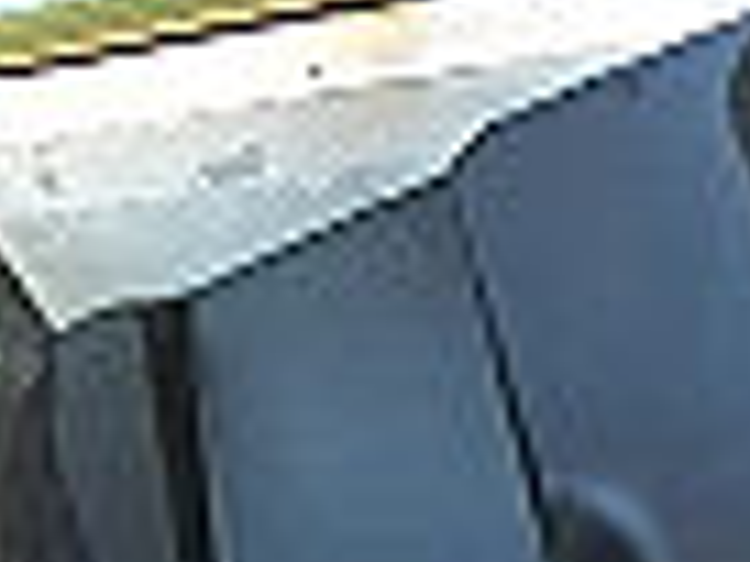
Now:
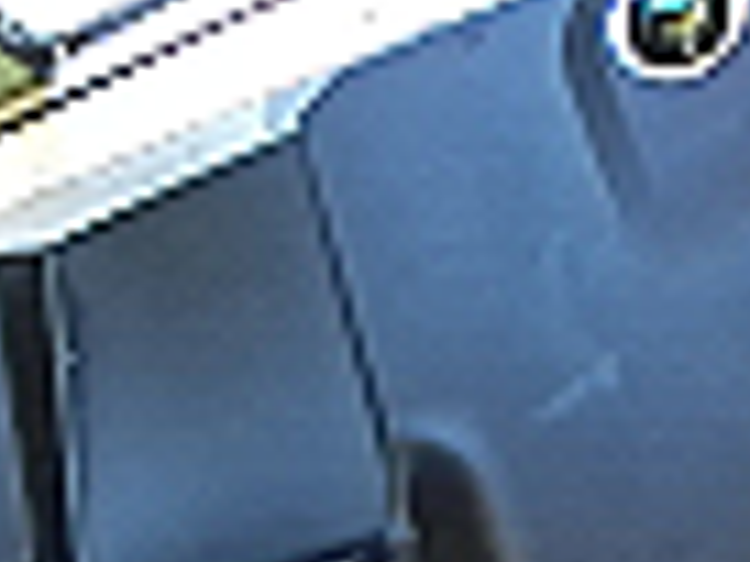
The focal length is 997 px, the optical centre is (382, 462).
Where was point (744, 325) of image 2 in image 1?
out of view
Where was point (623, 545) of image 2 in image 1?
out of view
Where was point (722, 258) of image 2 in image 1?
out of view
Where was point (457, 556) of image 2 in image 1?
out of view
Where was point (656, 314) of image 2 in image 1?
out of view
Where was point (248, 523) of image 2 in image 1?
out of view
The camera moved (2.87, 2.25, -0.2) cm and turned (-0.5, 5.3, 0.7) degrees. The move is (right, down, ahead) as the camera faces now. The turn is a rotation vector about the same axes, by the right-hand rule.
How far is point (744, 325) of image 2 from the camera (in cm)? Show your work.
Match in image 1: out of view, so can't triangulate
Depth ≈ 39.9 cm
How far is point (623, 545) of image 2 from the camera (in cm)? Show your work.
Match in image 1: out of view, so can't triangulate
Depth ≈ 39.4 cm
